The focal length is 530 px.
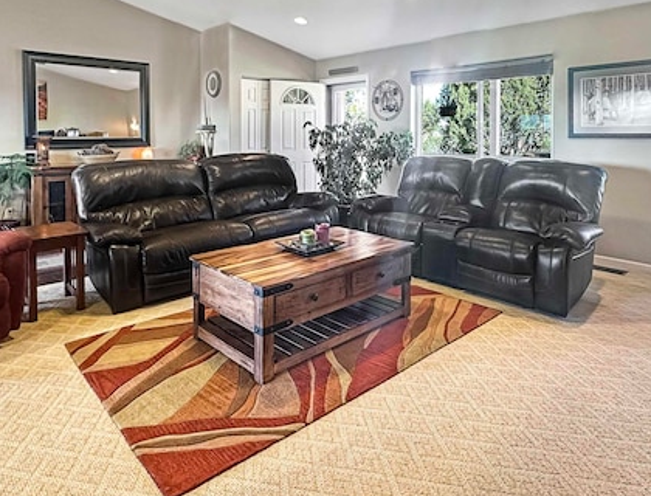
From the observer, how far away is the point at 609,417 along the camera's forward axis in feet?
8.13

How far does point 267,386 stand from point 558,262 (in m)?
2.21

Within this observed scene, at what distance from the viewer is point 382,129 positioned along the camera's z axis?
7259mm

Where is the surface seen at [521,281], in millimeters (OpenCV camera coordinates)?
(1439, 243, 3898)

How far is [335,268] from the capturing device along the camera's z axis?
3114 millimetres

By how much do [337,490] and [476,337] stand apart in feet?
5.78

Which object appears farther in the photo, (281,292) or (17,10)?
(17,10)

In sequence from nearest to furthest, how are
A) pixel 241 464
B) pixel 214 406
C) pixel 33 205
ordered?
pixel 241 464 → pixel 214 406 → pixel 33 205

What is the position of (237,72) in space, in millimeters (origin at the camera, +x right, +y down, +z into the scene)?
(-1166, -2354, 7141)

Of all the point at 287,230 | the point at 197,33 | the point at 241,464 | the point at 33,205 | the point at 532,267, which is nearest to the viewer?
the point at 241,464

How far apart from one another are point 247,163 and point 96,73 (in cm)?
293

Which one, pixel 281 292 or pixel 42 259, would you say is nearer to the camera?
pixel 281 292

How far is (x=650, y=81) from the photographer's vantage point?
15.7 ft

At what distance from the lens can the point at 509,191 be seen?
473 centimetres

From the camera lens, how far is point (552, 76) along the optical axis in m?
5.49

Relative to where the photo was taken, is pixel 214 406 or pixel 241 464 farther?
pixel 214 406

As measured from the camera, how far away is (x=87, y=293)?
4.37 metres

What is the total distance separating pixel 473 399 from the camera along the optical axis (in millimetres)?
2652

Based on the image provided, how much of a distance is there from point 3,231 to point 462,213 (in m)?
3.48

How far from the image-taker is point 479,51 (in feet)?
19.7

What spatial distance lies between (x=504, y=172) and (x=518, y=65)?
1564 mm

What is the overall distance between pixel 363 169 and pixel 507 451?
188 inches

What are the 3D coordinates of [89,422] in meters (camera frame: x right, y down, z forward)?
(-1.07, 0.79, 2.45)
